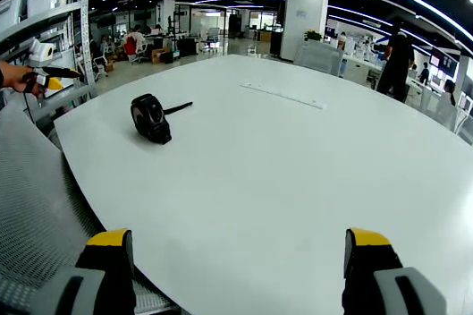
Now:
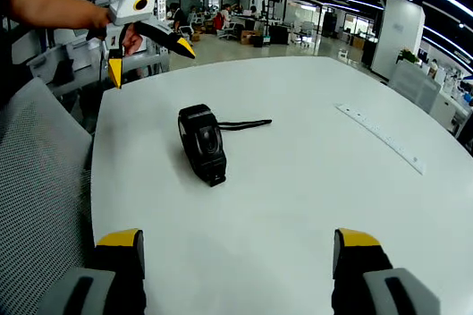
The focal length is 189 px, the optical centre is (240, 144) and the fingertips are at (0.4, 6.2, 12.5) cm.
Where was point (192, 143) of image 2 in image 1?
[146, 117]
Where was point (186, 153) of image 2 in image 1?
[139, 131]
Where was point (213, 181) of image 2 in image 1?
[164, 140]
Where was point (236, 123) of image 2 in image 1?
[166, 109]
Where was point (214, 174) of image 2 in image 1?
[164, 134]
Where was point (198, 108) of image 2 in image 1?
[145, 95]
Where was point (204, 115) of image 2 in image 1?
[151, 98]
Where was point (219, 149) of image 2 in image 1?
[163, 119]
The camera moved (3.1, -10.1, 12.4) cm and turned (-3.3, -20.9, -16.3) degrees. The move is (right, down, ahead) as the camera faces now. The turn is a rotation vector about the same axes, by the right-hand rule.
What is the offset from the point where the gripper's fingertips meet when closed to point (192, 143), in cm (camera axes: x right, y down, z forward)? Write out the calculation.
In image 1: (146, 117)
Lens distortion: too large to triangulate
Depth: about 23.1 cm
Right of the camera = (x - centre x) * depth / focal length = (192 - 240) * 23.1 / 189 = -5.9 cm
Down from the camera = (y - centre y) * depth / focal length = (143 - 144) * 23.1 / 189 = -0.1 cm
Offset = (right, down, depth) - fingertips = (-5.9, -0.1, 23.1) - (0.4, 6.2, 12.5) = (-6.3, -6.3, 10.6) cm
Between the fingers? no
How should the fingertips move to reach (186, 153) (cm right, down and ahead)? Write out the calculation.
In image 1: (139, 131)
Lens distortion: too large to triangulate
Depth: about 28.2 cm
Right of the camera: about -8.2 cm
Down from the camera: about 1.4 cm
Offset = (right, down, depth) - fingertips = (-8.2, 1.4, 28.2) - (0.4, 6.2, 12.5) = (-8.6, -4.8, 15.7) cm
Between the fingers? no
